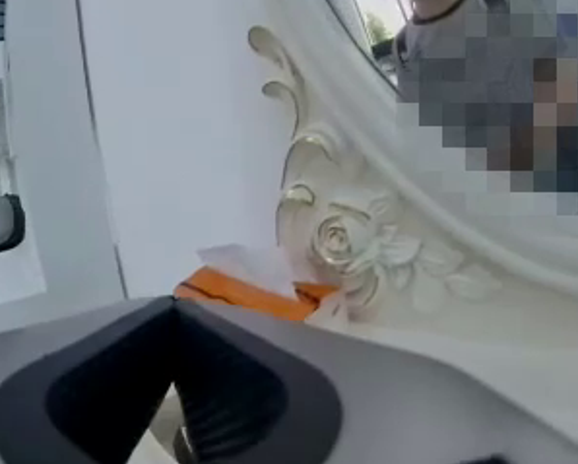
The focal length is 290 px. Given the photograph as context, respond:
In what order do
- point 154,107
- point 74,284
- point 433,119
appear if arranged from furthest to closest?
point 74,284 > point 154,107 > point 433,119

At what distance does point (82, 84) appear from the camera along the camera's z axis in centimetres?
64.6

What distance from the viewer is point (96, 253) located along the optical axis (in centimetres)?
75.7

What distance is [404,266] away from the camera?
0.27m

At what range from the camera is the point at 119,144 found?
59.2cm

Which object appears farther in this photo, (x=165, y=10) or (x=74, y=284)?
(x=74, y=284)

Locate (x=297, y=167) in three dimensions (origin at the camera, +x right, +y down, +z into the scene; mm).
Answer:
(10, -63, 298)

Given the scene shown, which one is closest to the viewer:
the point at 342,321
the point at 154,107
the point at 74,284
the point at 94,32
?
the point at 342,321

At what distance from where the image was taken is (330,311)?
0.29 metres

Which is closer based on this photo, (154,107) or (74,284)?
(154,107)

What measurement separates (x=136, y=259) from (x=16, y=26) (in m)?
0.82

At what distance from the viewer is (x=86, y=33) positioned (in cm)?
58.3

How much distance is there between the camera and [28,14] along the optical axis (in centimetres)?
47.7

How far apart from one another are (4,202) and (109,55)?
64.2cm

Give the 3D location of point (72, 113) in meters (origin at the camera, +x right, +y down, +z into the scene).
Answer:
(-0.621, -0.326, 0.643)

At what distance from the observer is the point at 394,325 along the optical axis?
0.30 metres

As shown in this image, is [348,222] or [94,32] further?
[94,32]

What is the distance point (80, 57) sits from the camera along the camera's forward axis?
62.4cm

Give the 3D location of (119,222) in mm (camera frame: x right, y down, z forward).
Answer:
(-452, -7, 712)

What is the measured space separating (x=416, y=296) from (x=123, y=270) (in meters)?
0.79

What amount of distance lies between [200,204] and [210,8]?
0.29 meters

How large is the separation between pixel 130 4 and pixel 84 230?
642 mm

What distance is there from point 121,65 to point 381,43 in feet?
1.82
